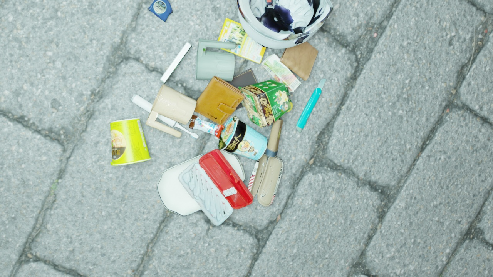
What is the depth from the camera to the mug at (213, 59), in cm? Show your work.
Edges: (209, 40), (209, 80)
True size parallel to the image plane: about 11.2 cm
Size in the image = 80 - 40 = 40 px
Focal length: about 350 px
Distance = focal length * true size / size in the image = 350 * 11.2 / 40 = 98.0 cm
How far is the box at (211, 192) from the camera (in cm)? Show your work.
Edges: (193, 162), (232, 213)
True size parallel to the image plane: about 18.9 cm
Size in the image = sqrt((232 - 193)^2 + (213 - 162)^2) = 64 px
Distance = focal length * true size / size in the image = 350 * 18.9 / 64 = 103.4 cm
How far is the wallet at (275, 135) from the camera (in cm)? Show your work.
Edges: (278, 119), (270, 156)
True size parallel to the image plane: about 11.6 cm
Size in the image = sqrt((278 - 270)^2 + (156 - 119)^2) = 38 px
Distance = focal length * true size / size in the image = 350 * 11.6 / 38 = 106.8 cm
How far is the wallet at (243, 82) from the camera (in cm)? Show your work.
Edges: (231, 81), (242, 106)
True size parallel to the image plane: about 8.4 cm
Size in the image = sqrt((242 - 231)^2 + (106 - 81)^2) = 27 px
Distance = focal length * true size / size in the image = 350 * 8.4 / 27 = 108.9 cm
